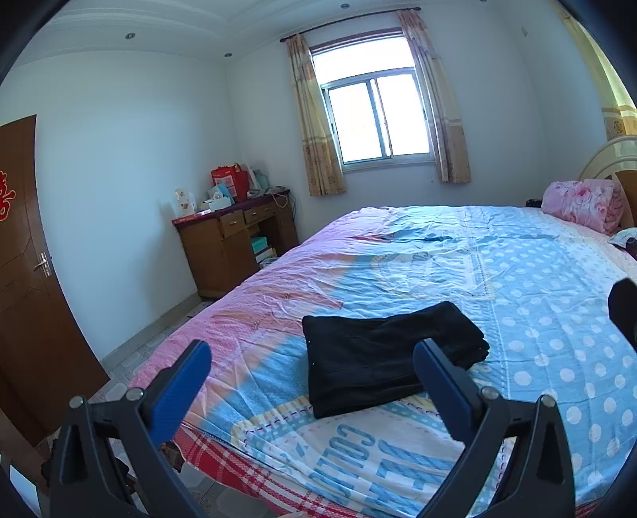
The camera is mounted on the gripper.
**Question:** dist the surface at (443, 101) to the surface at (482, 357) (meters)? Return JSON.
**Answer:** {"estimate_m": 2.21}

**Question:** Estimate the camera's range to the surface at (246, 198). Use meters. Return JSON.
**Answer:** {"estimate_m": 2.35}

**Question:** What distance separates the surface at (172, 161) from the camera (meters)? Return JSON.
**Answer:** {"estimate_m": 1.80}

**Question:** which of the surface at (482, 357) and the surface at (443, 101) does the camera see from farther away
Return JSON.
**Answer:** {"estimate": "surface at (443, 101)"}

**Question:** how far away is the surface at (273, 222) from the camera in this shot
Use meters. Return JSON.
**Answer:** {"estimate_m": 2.40}

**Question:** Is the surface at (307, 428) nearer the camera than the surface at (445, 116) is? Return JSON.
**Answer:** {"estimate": true}

